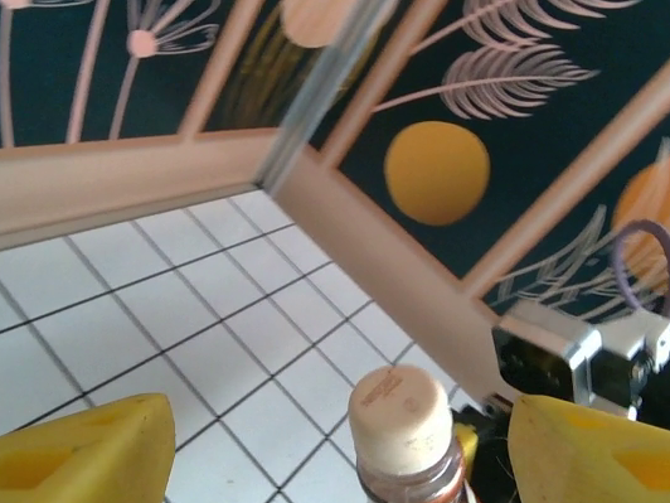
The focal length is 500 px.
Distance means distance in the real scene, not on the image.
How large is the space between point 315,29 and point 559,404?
30.91 inches

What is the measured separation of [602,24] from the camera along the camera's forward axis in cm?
66.5

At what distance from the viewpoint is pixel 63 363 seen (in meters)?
0.504

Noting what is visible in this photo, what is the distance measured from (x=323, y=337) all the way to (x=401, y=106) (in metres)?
0.405

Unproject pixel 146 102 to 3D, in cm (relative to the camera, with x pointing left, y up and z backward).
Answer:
(23.6, 18.7, -61.7)

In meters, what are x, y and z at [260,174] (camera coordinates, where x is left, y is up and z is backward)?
(0.148, 0.152, -0.979)

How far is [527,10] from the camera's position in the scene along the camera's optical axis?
0.705m

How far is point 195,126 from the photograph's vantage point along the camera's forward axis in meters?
0.728

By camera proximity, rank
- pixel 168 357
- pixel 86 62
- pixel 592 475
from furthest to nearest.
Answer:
pixel 168 357
pixel 86 62
pixel 592 475

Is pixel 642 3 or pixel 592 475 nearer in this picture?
pixel 592 475

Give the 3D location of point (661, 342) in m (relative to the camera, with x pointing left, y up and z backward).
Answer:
(-0.144, -0.040, -0.219)

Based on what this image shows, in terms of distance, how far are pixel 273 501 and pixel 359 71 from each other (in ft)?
2.206

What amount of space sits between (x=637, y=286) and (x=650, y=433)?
0.767 meters

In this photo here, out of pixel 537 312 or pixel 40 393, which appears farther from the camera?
pixel 40 393

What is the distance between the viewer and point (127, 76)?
0.565 m

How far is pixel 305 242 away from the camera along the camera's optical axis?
2.941 ft

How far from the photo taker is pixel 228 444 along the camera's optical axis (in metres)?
0.540

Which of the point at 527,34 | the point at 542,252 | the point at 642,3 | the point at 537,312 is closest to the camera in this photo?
the point at 537,312

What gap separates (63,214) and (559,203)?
702 millimetres

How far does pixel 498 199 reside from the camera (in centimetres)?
79.8

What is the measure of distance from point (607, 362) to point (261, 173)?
83.5 centimetres

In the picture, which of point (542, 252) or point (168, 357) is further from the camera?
point (542, 252)

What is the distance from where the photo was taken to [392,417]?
155mm
